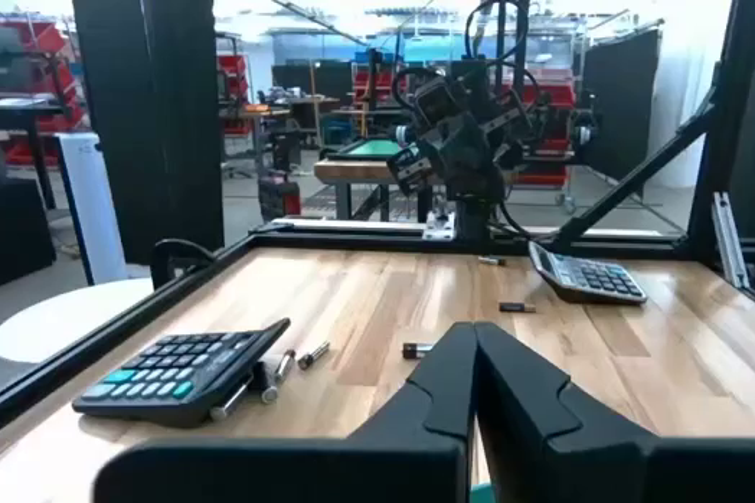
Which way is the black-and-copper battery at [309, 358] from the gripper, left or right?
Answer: left
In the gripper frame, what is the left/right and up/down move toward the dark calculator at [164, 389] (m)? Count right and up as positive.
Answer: -0.223, -0.161
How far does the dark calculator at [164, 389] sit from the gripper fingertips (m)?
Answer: 0.346
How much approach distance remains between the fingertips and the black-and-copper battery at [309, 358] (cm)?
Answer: 29.1
